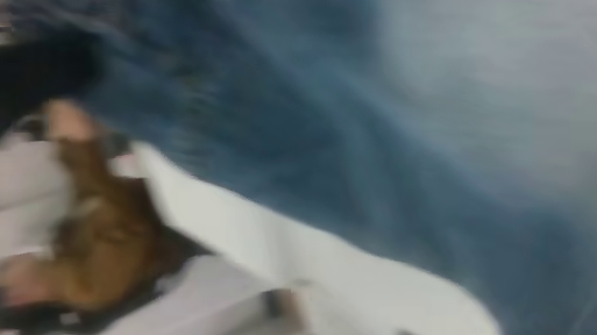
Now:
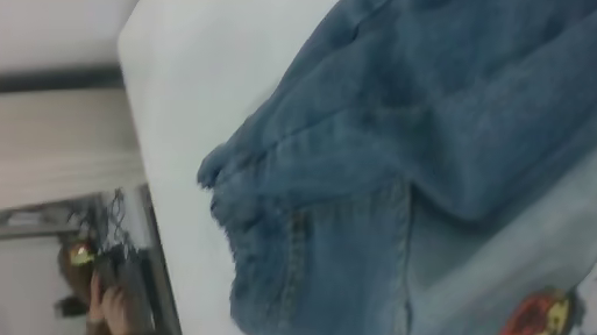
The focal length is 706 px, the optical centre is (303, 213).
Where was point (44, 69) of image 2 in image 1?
out of view
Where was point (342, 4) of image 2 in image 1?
out of view
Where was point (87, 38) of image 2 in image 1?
out of view
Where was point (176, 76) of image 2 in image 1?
out of view
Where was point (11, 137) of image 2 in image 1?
out of view
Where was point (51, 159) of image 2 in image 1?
out of view
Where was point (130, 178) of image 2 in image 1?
out of view
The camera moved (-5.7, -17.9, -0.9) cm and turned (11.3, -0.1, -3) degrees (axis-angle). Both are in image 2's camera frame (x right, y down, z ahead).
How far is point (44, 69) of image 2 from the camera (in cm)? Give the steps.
Match in image 1: out of view, so can't triangulate
Depth ≈ 85.7 cm
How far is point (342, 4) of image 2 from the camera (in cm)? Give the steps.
Match in image 1: out of view, so can't triangulate
Depth ≈ 33.1 cm
